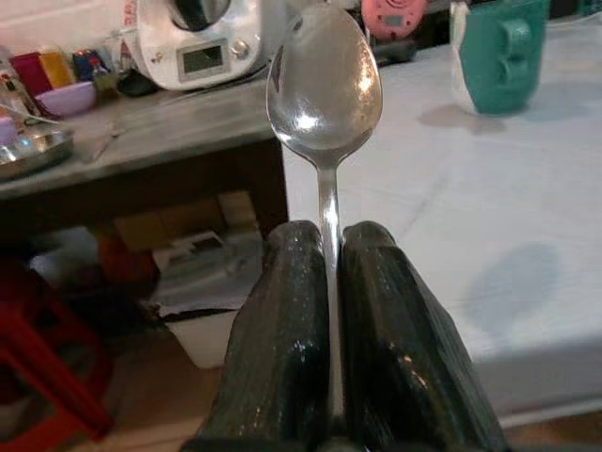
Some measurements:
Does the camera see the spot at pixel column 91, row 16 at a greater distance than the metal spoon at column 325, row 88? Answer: Yes
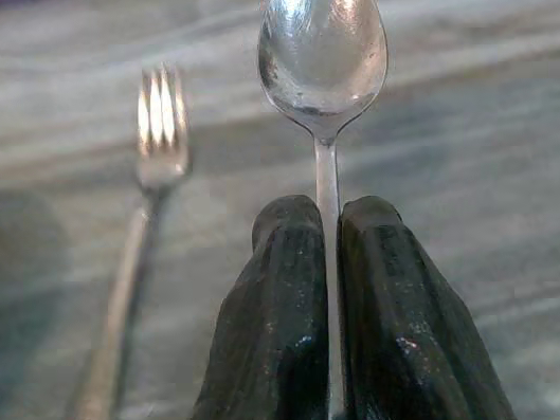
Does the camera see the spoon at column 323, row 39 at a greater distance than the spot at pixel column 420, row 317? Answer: Yes
